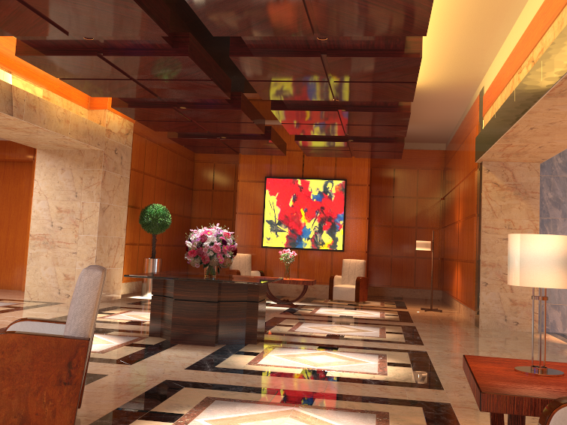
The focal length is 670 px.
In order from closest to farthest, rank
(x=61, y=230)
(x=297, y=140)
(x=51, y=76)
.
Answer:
(x=51, y=76) → (x=61, y=230) → (x=297, y=140)

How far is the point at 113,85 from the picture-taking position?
362 inches

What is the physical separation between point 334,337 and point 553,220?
456 cm

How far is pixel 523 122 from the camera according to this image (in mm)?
7732

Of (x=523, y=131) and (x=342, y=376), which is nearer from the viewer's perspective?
(x=342, y=376)

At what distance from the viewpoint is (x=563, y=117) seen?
24.2ft

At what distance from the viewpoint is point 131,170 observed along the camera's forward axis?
14.2m

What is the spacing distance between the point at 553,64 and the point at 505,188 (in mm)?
5076

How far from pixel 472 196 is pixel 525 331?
8.11ft

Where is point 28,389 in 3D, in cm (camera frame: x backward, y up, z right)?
(-366, -96, -139)

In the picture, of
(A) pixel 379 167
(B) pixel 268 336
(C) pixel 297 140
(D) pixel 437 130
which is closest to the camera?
(B) pixel 268 336

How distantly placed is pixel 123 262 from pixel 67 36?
658 centimetres

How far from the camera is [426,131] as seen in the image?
53.4 feet

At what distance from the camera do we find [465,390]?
5791 millimetres

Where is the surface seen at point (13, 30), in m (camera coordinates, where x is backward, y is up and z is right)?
(-6.94, 1.92, -2.85)

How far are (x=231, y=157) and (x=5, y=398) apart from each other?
15364 mm

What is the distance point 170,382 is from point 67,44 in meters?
4.32

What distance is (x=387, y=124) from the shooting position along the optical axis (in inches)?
435

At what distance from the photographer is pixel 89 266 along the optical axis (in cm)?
396

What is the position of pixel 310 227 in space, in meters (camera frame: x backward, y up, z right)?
(-16.05, -0.35, 0.65)

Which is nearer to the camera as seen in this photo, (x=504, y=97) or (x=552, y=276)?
(x=552, y=276)

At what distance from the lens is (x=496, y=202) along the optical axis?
10944 millimetres

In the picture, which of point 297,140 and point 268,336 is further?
point 297,140
